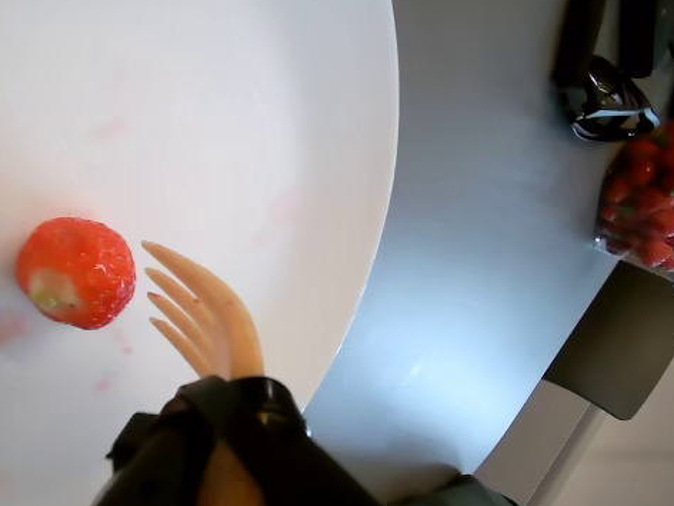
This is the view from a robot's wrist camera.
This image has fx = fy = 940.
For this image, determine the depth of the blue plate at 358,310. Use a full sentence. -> No blue plate in view, so I can't say.
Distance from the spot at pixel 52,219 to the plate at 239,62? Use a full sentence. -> In the real scene, the plate at 239,62 and the spot at pixel 52,219 are separated by 6.5 centimetres, point to point.
